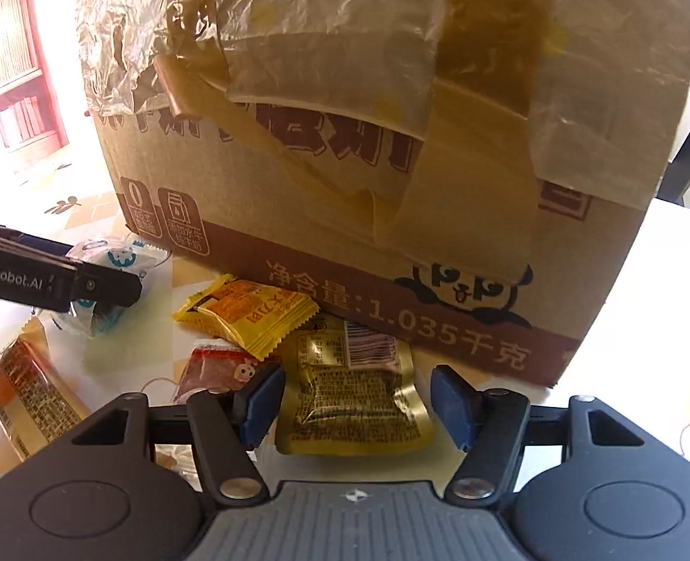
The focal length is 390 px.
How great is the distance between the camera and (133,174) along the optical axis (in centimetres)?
20.7

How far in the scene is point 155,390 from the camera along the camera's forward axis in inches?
6.45

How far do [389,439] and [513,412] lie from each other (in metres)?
0.054

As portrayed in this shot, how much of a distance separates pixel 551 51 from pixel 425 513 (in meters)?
0.106

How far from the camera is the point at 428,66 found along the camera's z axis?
0.319ft

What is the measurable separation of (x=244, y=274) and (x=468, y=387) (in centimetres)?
14.2

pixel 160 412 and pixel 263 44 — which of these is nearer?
pixel 160 412

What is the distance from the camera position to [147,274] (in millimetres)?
226

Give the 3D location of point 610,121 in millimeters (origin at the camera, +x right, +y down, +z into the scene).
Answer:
(71, -43, 82)

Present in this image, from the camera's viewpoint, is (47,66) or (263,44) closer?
(263,44)

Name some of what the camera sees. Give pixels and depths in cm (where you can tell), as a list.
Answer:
- red bookshelf (19, 65)
- gold pouch (353, 400): 13.4 cm

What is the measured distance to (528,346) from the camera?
144mm

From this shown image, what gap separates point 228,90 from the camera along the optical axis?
0.134m

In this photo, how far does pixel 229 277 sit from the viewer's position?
8.49 inches

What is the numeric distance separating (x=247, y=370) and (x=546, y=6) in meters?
0.166

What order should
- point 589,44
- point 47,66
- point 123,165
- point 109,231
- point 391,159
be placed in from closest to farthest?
point 589,44 → point 391,159 → point 123,165 → point 109,231 → point 47,66

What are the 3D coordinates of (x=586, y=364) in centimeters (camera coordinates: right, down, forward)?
(11.8, 4.2, 16.5)

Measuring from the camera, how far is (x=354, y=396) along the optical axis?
13.5 cm
